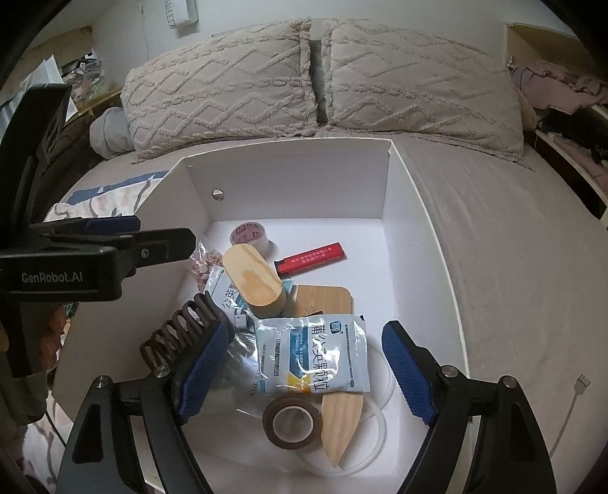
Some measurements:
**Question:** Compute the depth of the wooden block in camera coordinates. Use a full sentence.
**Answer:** The wooden block sits 8.4 inches from the camera.

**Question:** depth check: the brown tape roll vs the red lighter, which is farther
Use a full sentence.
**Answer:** Depth comparison of the brown tape roll and the red lighter: the farther is the red lighter.

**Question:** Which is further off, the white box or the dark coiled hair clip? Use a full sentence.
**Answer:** Ranking the white box and the dark coiled hair clip by depth, the farther comes out as the dark coiled hair clip.

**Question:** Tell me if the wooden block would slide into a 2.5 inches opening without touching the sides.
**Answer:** yes

